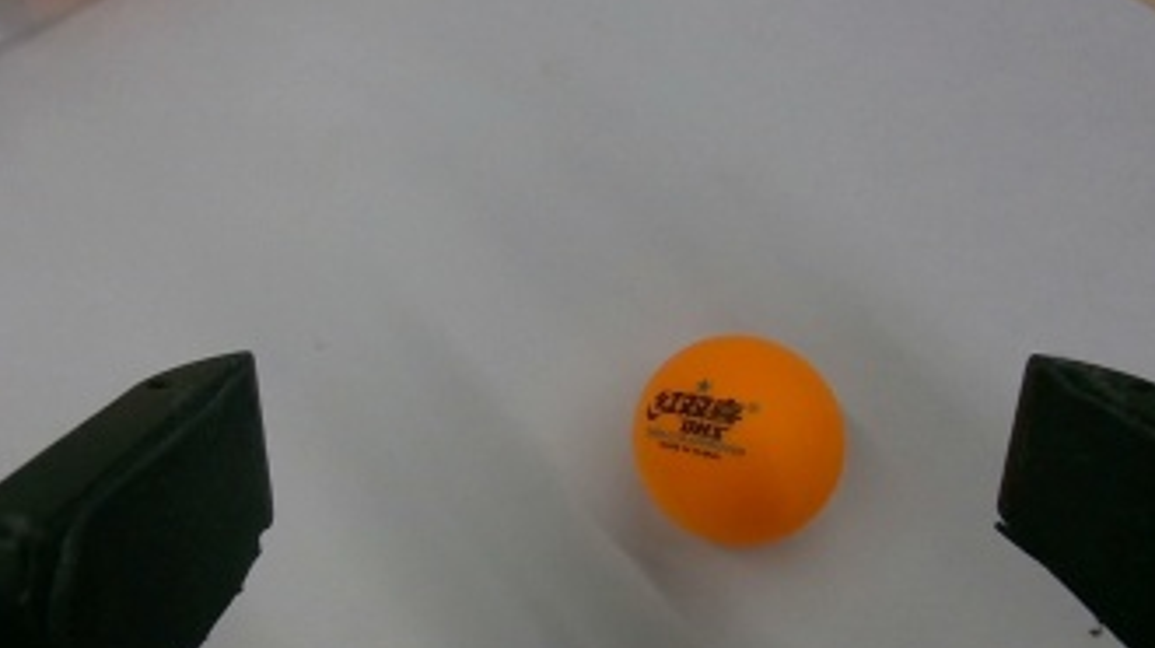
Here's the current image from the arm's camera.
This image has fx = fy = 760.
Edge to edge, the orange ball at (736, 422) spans 36 mm.
